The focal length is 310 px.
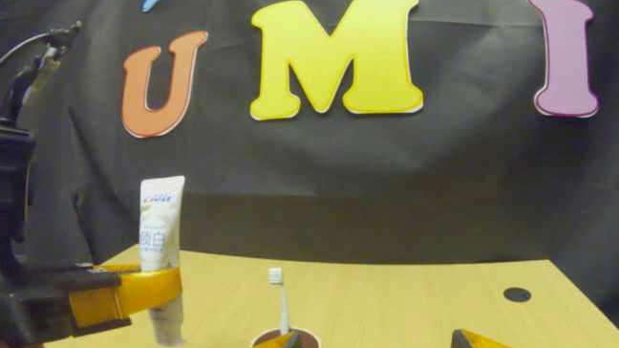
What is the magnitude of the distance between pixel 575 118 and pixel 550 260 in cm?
35.3

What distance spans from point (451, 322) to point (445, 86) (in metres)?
0.452

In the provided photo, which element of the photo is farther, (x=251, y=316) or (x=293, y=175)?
(x=293, y=175)

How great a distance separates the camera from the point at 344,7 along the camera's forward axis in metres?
0.560

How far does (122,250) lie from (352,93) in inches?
33.85

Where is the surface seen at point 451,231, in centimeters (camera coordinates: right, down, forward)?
(27.5, 12.6, 55.1)

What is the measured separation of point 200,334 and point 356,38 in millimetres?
645

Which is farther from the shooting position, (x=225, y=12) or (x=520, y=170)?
(x=225, y=12)

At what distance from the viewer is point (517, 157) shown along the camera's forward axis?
472 mm

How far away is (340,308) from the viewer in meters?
0.457

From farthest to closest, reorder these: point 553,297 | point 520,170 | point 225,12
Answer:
point 225,12
point 520,170
point 553,297

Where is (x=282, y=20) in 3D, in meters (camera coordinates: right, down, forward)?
(-0.080, -0.385, 0.610)

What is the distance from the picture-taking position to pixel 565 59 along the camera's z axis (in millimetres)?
397

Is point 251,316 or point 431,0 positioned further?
point 431,0

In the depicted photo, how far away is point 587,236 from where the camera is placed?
44.2cm

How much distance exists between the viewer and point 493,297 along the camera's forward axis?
16.20 inches

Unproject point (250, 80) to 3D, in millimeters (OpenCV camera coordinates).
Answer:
(-135, -229, 641)

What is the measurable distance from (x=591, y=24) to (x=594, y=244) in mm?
555

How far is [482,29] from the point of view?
0.460 meters

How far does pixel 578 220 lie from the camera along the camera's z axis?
17.64 inches

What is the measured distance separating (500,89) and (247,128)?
1.646ft

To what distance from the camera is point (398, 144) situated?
0.543 m

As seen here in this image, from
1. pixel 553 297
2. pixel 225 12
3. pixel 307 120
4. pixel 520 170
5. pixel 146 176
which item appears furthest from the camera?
pixel 146 176
